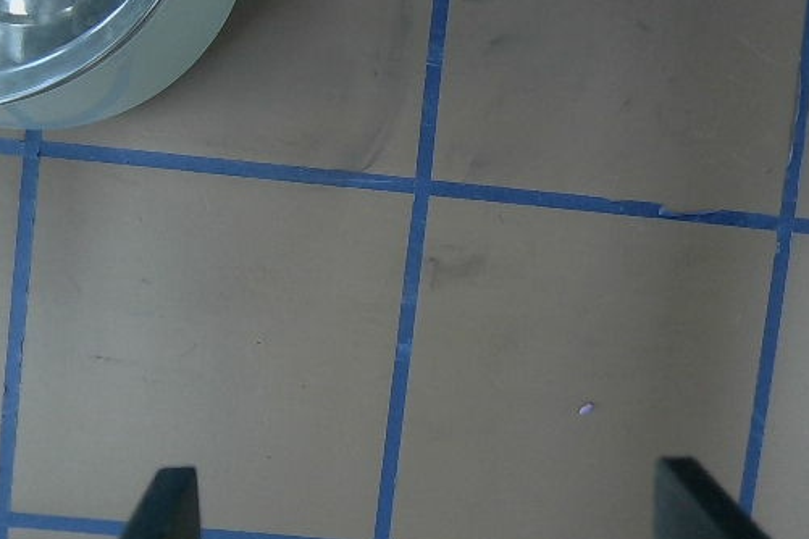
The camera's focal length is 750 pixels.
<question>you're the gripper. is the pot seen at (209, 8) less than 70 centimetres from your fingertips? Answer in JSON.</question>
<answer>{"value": true}</answer>
